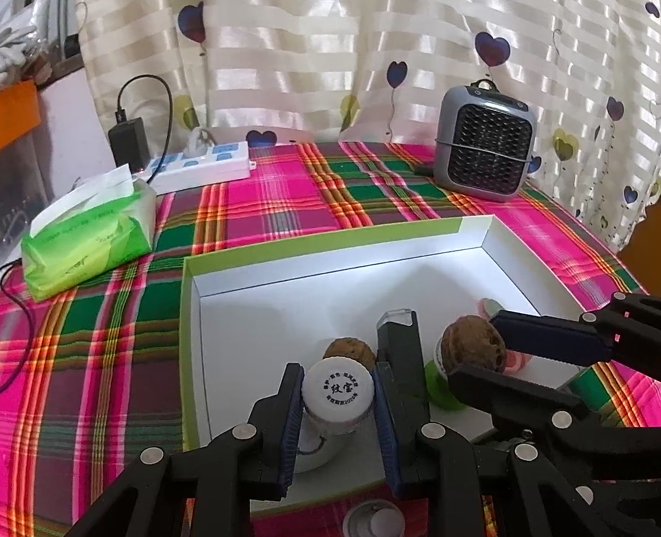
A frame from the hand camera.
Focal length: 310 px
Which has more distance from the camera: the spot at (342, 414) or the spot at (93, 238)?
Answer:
The spot at (93, 238) sits farther back.
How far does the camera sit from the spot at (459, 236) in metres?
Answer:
It's roughly 0.24m from the lens.
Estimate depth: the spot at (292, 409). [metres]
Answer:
It's about 0.09m away.
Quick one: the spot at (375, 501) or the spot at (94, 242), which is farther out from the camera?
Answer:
The spot at (94, 242), I'd say.
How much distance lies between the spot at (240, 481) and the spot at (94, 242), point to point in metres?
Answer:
It comes to 0.24m.
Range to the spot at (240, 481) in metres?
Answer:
Roughly 0.06m from the viewpoint.
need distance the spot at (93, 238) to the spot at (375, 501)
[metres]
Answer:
Roughly 0.27m in a straight line.
